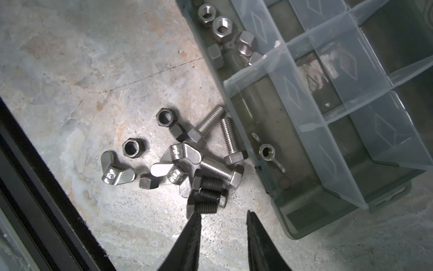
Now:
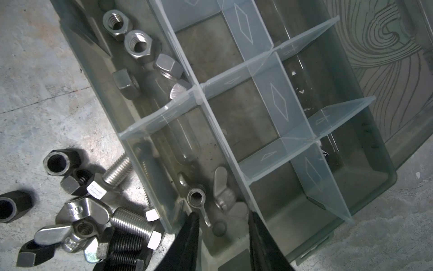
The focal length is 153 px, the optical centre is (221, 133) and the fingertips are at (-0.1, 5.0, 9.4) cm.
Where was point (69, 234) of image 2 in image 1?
[173, 169]
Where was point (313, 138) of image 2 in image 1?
[389, 87]
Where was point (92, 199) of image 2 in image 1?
[188, 145]
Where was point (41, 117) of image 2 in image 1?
[152, 87]
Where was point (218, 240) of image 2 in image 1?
[285, 192]
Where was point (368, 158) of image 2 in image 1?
out of view
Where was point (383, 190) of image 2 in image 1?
out of view
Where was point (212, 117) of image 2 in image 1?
[293, 74]
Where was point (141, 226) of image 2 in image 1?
[223, 170]
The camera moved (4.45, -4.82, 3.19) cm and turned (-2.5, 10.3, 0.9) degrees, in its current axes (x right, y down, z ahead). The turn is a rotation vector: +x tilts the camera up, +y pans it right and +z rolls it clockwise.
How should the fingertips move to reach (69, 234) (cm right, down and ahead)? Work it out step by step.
Same point in image 1: (173, 169)
Lens distortion: small
With the camera's turn undone = (173, 169) rotated by (2.5, -10.3, -0.9) degrees = (142, 166)
Disparity in x = 142 − 69 = 73 px
Pixels from centre = 142 − 221 = -79 px
Depth = (focal length × move right − pixels from centre × move ahead) ÷ disparity = (153 × 4.45 − (-79) × 3.19) ÷ 73 = (680.85 − (-252.01)) ÷ 73 = 932.86 ÷ 73 = 12.8 cm
Right of the camera ≈ -12.8 cm
Down from the camera ≈ 7.9 cm
Offset = (right, down, depth) − fingertips = (-12.8, 7.9, 12.8) − (-0.1, 5.0, 9.4) = (-12.7, 2.9, 3.4) cm
Would the fingertips close on that exact spot? no
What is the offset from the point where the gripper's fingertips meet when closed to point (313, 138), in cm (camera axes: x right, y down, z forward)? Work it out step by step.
Same point in image 1: (389, 87)
Lens distortion: small
With the camera's turn undone = (389, 87) rotated by (2.5, -10.3, -0.9) degrees = (339, 85)
Disparity in y = 85 − 138 = -53 px
Pixels from centre = 85 − 133 = -48 px
Depth = (focal length × move down − pixels from centre × move ahead) ÷ disparity = (153 × (-4.82) − (-48) × 3.19) ÷ (-53) = (-737.46 − (-153.12)) ÷ (-53) = -584.34 ÷ (-53) = 11.0 cm
Right of the camera = (x − centre x) × depth ÷ focal length = (313 − 221) × 11.0 ÷ 153 = 6.6 cm
Down from the camera = (y − centre y) × depth ÷ focal length = (138 − 133) × 11.0 ÷ 153 = 0.4 cm
Offset = (right, down, depth) − fingertips = (6.6, 0.4, 11.0) − (-0.1, 5.0, 9.4) = (6.7, -4.6, 1.6) cm
Would the fingertips close on that exact spot? no
